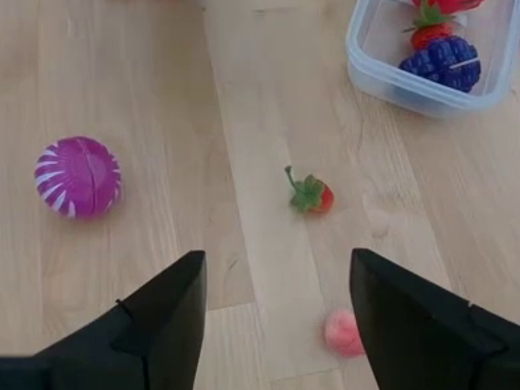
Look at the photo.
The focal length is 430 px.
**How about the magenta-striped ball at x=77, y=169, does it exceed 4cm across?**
Yes

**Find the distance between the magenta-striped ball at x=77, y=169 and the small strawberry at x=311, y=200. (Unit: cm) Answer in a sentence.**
The magenta-striped ball at x=77, y=169 and the small strawberry at x=311, y=200 sit about 16.0cm from each other.

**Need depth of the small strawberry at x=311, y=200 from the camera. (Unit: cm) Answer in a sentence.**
The distance from the camera to the small strawberry at x=311, y=200 is 30.6cm.

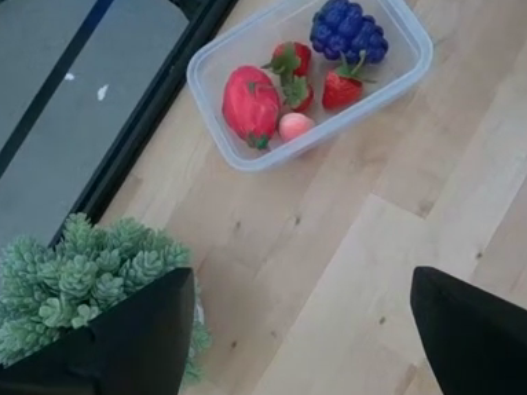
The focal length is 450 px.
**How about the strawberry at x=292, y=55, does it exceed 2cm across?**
Yes

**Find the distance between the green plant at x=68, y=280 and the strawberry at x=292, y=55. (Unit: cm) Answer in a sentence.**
The green plant at x=68, y=280 and the strawberry at x=292, y=55 sit about 24.2cm from each other.

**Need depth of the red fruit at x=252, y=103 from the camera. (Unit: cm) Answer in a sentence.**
The distance from the camera to the red fruit at x=252, y=103 is 35.0cm.

